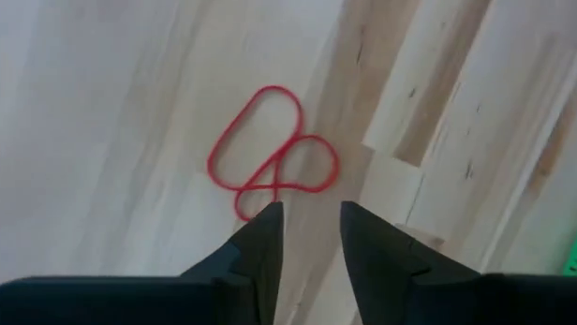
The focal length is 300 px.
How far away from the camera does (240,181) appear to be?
6.91 inches

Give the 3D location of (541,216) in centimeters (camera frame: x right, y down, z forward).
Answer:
(18.9, 4.1, 22.5)

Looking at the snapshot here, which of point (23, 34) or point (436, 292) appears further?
point (23, 34)

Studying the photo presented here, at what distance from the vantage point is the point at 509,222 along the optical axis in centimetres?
22.0

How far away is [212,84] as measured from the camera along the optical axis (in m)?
0.16

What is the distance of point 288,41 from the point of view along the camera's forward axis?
166 millimetres

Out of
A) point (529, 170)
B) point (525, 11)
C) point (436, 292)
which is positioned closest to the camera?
point (436, 292)

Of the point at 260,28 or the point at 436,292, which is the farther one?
the point at 260,28

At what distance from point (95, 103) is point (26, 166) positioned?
0.05 meters

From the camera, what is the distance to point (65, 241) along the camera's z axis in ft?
0.53

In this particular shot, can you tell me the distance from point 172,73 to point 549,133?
0.822 ft

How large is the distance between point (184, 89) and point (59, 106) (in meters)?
0.06

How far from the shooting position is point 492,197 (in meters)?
0.21

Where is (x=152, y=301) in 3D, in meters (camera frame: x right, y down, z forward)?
(-0.016, 0.016, 0.035)

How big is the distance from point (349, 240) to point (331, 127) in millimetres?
98

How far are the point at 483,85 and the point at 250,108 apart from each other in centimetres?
15.0

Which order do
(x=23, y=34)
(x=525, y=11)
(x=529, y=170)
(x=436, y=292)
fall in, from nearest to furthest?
(x=436, y=292) → (x=23, y=34) → (x=525, y=11) → (x=529, y=170)

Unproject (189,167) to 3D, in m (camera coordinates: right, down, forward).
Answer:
(-0.055, 0.003, 0.168)

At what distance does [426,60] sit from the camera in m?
0.18

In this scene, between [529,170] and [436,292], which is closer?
[436,292]

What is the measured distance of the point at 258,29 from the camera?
0.530ft

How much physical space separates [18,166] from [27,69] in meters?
0.05

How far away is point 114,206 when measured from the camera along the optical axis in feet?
0.54
